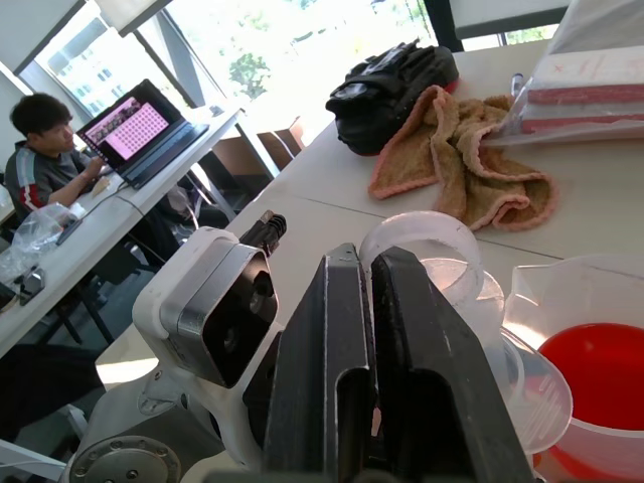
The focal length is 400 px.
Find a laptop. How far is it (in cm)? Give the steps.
Pixel: (142, 133)
Endpoints: (106, 162), (172, 104)
Size in the image = sqrt((172 - 106)^2 + (162 - 104)^2) = 88 px
Real size: about 33.6 cm
Distance from the camera = focal length * real size / size in the image = 400 * 33.6 / 88 = 152.7 cm
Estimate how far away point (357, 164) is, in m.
0.61
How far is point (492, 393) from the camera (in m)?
0.06
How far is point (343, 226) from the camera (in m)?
0.52
